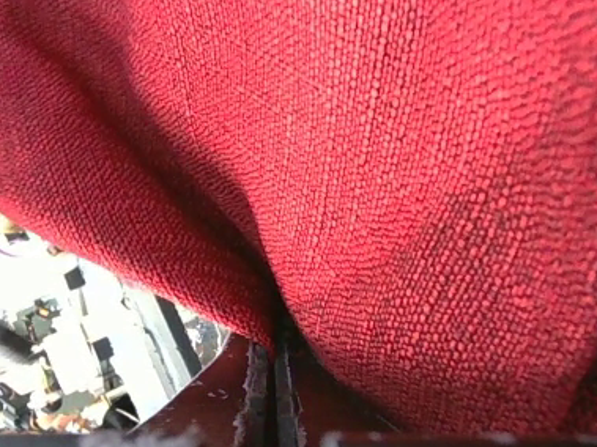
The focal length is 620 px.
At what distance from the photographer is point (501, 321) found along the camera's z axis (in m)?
0.070

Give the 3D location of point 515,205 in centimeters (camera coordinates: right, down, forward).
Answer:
(2.2, -0.2, 6.4)

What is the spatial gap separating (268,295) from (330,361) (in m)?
0.025

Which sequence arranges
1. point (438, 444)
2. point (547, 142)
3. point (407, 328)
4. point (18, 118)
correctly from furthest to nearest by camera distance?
point (18, 118) → point (407, 328) → point (547, 142) → point (438, 444)

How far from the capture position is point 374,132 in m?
0.078

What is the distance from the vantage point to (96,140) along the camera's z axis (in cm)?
11.9

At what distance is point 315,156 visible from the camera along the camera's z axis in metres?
0.087

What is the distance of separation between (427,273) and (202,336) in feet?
0.752

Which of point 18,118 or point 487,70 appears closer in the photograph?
point 487,70

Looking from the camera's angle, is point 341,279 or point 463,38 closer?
point 463,38

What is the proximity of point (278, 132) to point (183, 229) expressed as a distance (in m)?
0.034

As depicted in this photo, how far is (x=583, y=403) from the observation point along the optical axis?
73 millimetres

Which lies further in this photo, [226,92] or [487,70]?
[226,92]

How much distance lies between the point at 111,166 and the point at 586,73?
8.9 centimetres

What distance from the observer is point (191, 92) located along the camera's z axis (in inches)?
4.18

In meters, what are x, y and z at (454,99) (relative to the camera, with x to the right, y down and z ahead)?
(0.017, -0.013, 0.066)

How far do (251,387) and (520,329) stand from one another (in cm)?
4.4

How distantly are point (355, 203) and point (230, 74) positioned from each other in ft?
0.100

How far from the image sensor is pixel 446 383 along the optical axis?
0.258ft

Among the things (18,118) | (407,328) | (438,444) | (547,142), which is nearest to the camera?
(438,444)

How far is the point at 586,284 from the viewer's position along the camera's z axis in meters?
0.061

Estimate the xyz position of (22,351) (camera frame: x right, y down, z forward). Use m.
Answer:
(-0.060, 0.028, 0.130)

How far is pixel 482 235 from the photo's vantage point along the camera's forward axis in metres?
0.069
